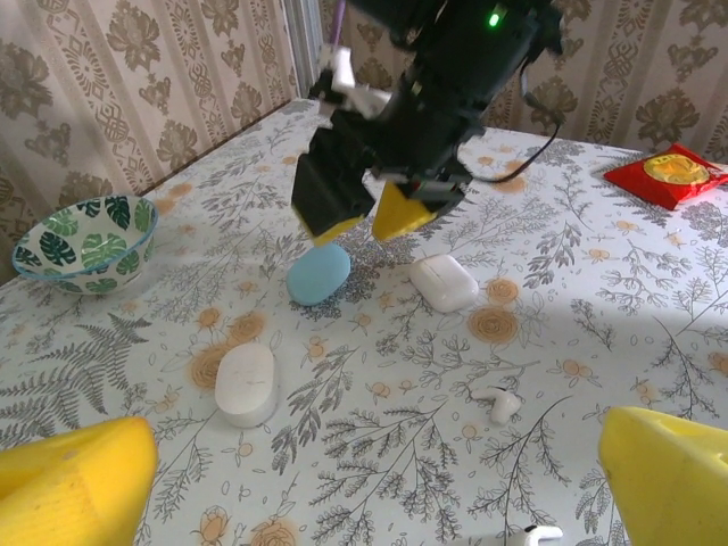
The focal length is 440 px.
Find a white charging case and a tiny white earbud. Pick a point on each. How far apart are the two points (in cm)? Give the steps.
White charging case: pixel (440, 279), depth: about 37.0 cm
Tiny white earbud: pixel (506, 404), depth: about 29.0 cm
Difference across the image: about 8.7 cm
Depth difference = 37.0 - 29.0 = 8.0 cm
Straight-line distance = sqrt(difference across the image^2 + depth difference^2) = sqrt(8.7^2 + 8.0^2) = 11.8 cm
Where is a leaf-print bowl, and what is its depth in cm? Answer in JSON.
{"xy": [92, 247], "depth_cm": 44.5}
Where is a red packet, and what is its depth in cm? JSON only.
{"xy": [671, 176], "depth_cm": 46.1}
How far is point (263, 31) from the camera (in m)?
0.666
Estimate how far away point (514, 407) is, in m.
0.291
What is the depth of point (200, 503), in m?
0.270
